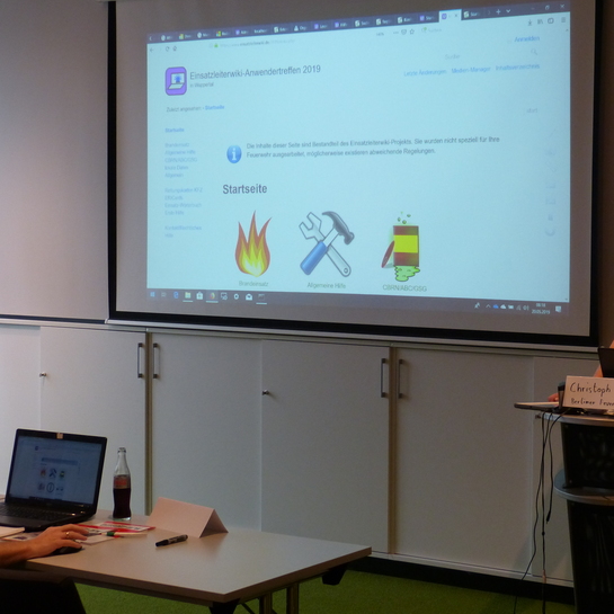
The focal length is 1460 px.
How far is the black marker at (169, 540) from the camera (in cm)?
469.1
